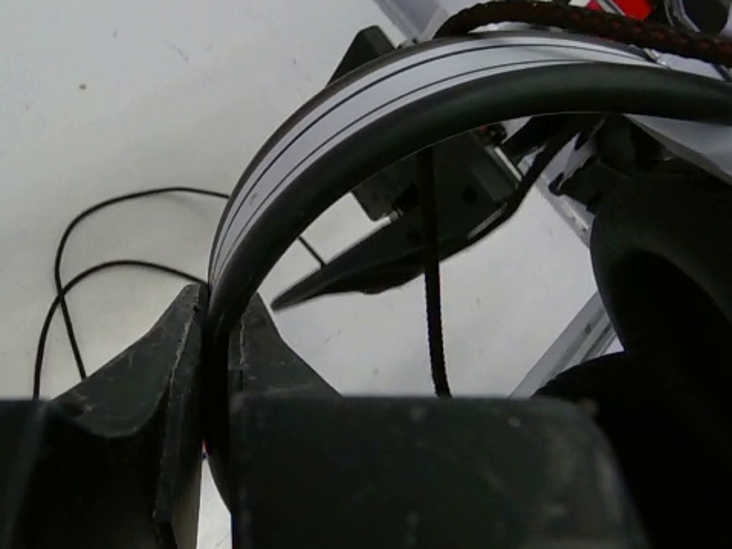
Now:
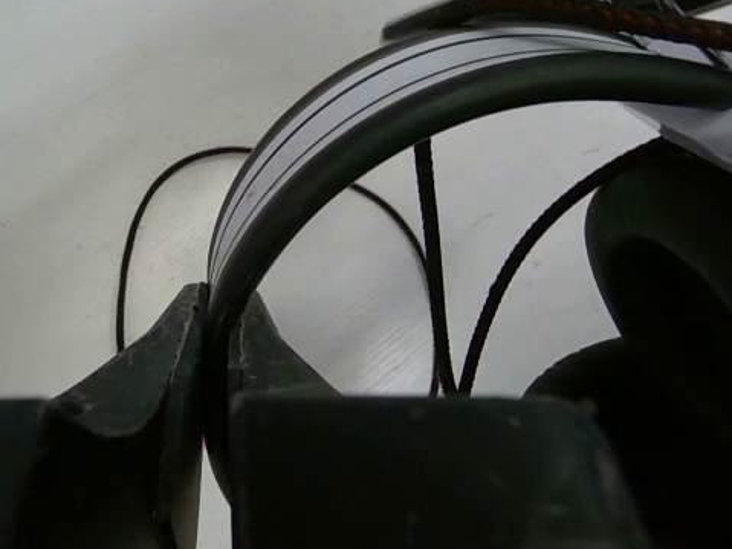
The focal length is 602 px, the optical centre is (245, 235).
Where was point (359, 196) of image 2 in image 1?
hidden
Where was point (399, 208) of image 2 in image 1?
hidden
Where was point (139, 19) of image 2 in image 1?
[65, 172]
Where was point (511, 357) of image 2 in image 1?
hidden
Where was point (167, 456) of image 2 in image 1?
on the gripper
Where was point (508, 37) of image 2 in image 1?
moved
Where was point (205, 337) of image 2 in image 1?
on the gripper
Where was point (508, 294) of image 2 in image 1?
hidden
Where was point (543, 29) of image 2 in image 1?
moved
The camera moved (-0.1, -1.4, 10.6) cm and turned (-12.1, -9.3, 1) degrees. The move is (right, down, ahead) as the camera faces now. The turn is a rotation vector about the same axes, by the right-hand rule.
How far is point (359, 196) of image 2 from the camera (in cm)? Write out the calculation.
Match in image 1: hidden, so can't triangulate
Estimated depth: about 41.7 cm
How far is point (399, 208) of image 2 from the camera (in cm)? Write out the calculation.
Match in image 1: hidden, so can't triangulate
Estimated depth: about 42.0 cm
